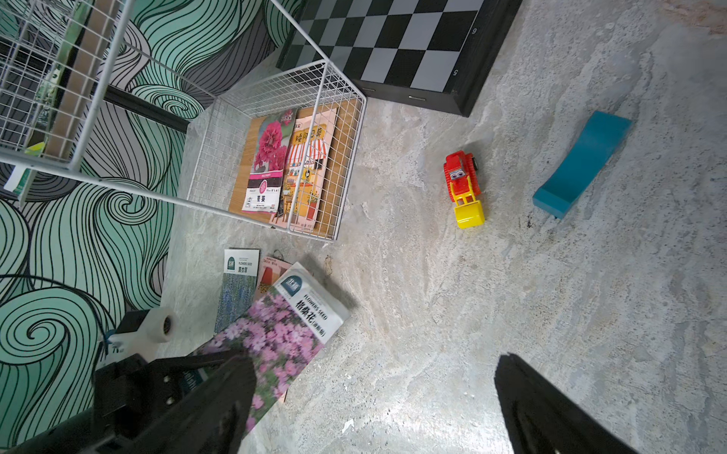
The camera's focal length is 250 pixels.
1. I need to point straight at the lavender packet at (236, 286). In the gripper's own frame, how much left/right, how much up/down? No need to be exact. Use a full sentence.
To center the lavender packet at (236, 286) on the tool axis, the gripper moves 24 centimetres to the left and 21 centimetres down.
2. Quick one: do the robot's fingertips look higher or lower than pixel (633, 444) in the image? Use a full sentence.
The robot's fingertips are higher in the image.
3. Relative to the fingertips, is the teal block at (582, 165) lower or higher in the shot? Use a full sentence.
The teal block at (582, 165) is higher in the shot.
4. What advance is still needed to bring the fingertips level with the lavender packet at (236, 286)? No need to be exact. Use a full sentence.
To be level with the lavender packet at (236, 286), the gripper must still advance 31 centimetres.
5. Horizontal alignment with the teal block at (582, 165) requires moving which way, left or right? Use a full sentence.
In this image, the teal block at (582, 165) sits on the gripper's right.
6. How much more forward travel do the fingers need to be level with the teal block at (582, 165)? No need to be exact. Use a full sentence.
Looking down the gripper's axis, the fingertips are behind the teal block at (582, 165) by 14 centimetres.
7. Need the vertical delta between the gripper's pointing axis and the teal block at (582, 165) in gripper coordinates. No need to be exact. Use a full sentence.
Relative to where the jaws point in the wrist view, the teal block at (582, 165) is 4 centimetres up.
